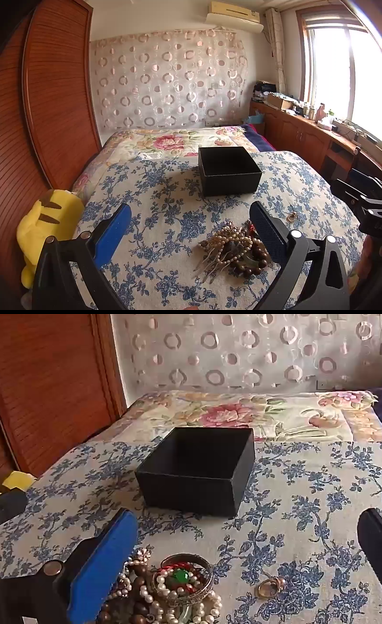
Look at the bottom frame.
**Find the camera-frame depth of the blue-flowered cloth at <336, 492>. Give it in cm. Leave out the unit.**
31.3

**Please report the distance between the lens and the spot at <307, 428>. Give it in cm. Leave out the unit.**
106.4

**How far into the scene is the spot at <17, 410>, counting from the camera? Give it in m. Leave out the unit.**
0.878

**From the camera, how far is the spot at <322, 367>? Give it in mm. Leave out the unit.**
1847

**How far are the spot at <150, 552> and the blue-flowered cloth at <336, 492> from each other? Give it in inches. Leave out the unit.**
9.6

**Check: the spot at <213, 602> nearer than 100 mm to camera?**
no

